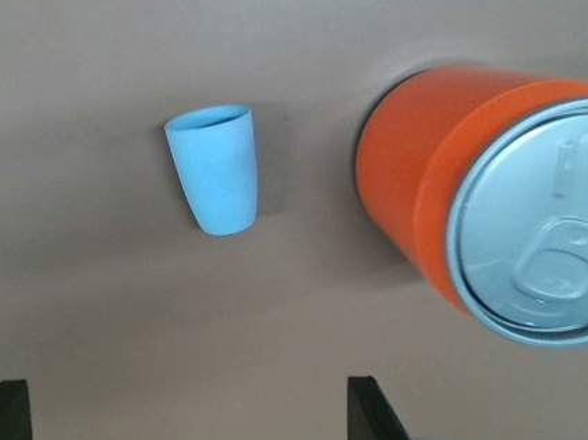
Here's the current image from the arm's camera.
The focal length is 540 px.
A tray lid slides in from the camera's right side. Which is hidden first: the grey pull-tab lid or the light-blue cup? Answer: the grey pull-tab lid
If you counted objects on each side of the photo's vertical midline, which side's count, right or left, would leave out the grey pull-tab lid? Answer: left
